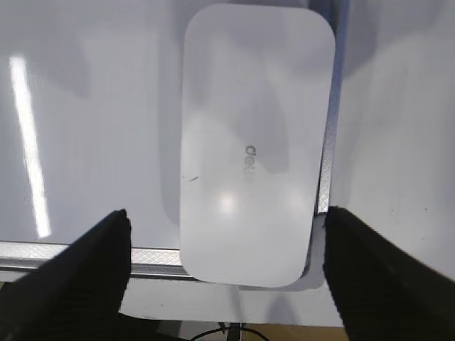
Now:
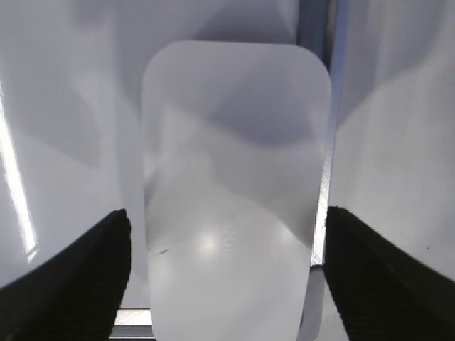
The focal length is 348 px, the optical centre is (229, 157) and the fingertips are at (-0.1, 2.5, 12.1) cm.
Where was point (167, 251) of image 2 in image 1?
[197, 179]
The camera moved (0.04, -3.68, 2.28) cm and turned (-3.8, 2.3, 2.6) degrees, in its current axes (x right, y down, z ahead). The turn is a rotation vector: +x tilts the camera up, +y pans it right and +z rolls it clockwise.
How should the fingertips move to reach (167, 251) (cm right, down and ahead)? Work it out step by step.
In image 1: (197, 179)
Lens distortion: small
With the camera's turn undone = (197, 179) rotated by (3.8, -2.3, -2.6) degrees = (183, 158)
Disparity in y = 158 - 251 = -93 px
Pixels from centre = 158 - 157 = 1 px
Depth = (focal length * move down - pixels from centre * move ahead) / disparity = (348 * (-3.68) - 1 * 2.28) / (-93) = (-1280.64 - 2.28) / (-93) = -1282.92 / (-93) = 13.8 cm
Right of the camera = (x - centre x) * depth / focal length = (167 - 229) * 13.8 / 348 = -2.5 cm
Down from the camera = (y - centre y) * depth / focal length = (251 - 157) * 13.8 / 348 = 3.7 cm
Offset = (right, down, depth) - fingertips = (-2.5, 3.7, 13.8) - (-0.1, 2.5, 12.1) = (-2.4, 1.2, 1.7) cm
Between the fingers? maybe
